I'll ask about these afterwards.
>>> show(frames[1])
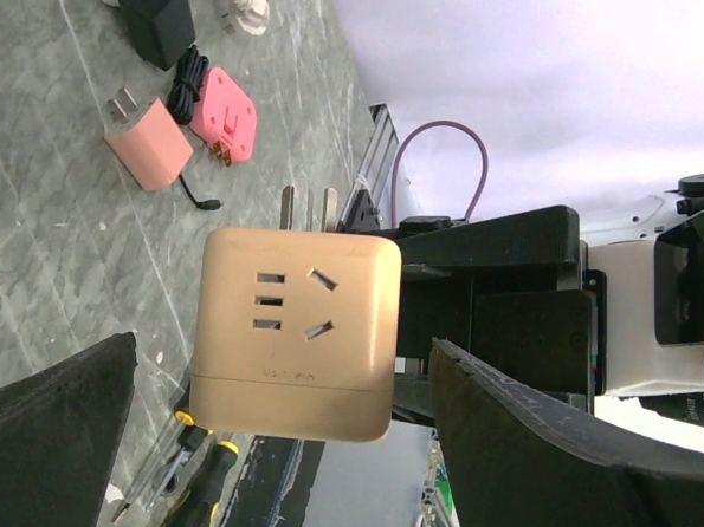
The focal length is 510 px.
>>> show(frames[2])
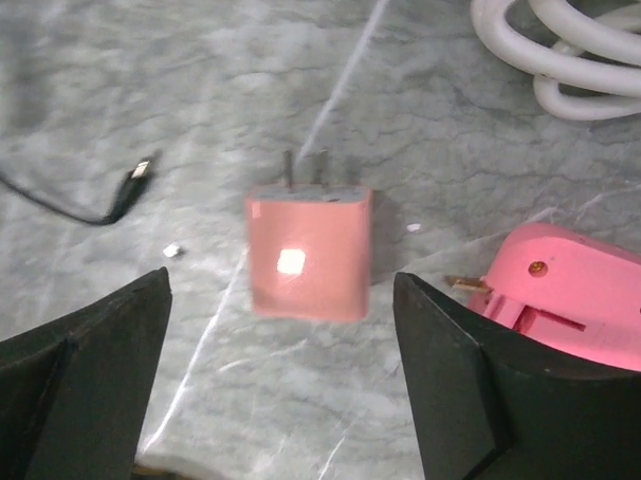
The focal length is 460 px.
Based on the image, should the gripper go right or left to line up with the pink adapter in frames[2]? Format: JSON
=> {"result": "right"}
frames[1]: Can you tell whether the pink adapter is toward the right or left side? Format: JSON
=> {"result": "left"}
